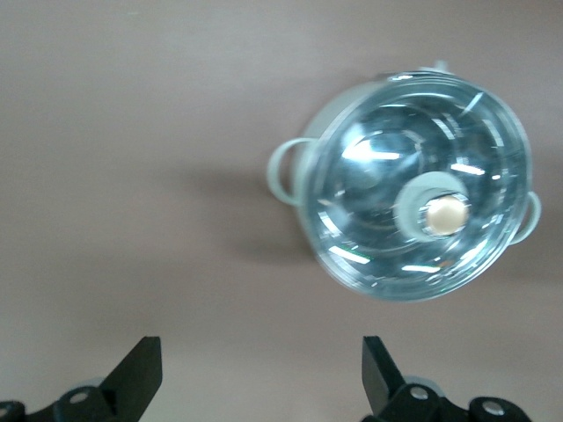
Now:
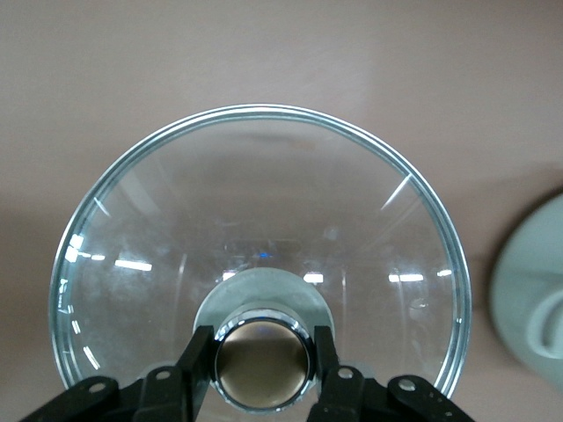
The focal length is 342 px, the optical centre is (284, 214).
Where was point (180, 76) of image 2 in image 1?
out of view
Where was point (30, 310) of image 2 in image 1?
out of view
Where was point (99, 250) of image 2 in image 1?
out of view
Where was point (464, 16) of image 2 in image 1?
out of view
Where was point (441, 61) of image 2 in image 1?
out of view
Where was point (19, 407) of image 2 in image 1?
out of view
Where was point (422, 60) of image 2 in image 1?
out of view
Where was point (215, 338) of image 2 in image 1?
moved
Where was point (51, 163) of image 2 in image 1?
out of view
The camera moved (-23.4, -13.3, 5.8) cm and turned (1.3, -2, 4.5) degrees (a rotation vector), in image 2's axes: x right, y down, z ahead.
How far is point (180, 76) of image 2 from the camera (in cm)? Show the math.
Match in image 1: out of view, so can't triangulate
Depth ~ 33.2 cm
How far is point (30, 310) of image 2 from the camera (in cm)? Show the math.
Match in image 1: out of view, so can't triangulate
Depth ~ 38.7 cm
